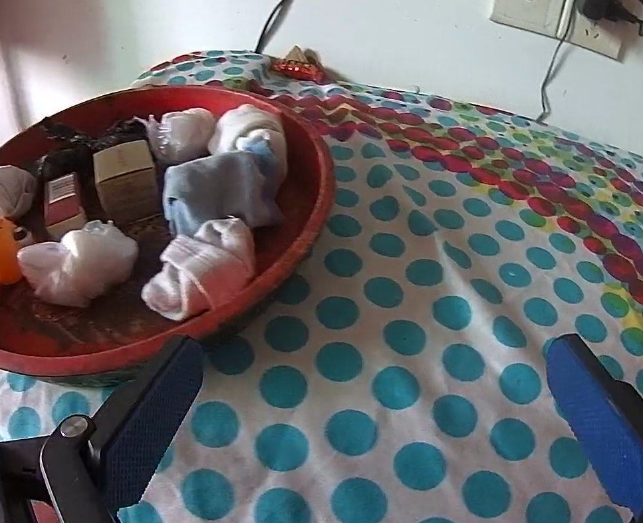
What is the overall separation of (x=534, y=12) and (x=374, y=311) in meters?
0.398

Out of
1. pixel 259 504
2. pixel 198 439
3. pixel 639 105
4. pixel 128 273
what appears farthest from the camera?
pixel 639 105

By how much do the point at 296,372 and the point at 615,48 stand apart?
49.7 cm

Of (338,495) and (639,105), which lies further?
(639,105)

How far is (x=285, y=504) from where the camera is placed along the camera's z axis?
0.161m

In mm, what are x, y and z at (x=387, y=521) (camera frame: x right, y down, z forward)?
(25, 117, 155)

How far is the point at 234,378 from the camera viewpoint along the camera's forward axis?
207mm

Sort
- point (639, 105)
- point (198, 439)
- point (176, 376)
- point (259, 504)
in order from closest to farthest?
point (176, 376) < point (259, 504) < point (198, 439) < point (639, 105)

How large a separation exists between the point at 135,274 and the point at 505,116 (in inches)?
17.69

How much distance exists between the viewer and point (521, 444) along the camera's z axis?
17.8 centimetres

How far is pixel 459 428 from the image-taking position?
0.187 metres

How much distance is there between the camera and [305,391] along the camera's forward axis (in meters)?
0.204

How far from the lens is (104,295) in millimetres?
238

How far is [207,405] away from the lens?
19.5 centimetres

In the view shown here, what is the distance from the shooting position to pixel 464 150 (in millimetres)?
387

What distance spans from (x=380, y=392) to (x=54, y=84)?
2.912ft

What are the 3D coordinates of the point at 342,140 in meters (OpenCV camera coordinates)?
(0.020, -0.119, 0.390)

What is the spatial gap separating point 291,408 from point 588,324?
0.198 meters

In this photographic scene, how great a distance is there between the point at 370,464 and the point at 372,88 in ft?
1.471

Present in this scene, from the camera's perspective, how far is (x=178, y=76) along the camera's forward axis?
44.6 centimetres

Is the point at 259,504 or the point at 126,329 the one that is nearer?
the point at 259,504

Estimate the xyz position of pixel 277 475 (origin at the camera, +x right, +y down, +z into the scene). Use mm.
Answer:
(-23, 99, 171)

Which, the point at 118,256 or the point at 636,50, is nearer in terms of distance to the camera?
the point at 118,256
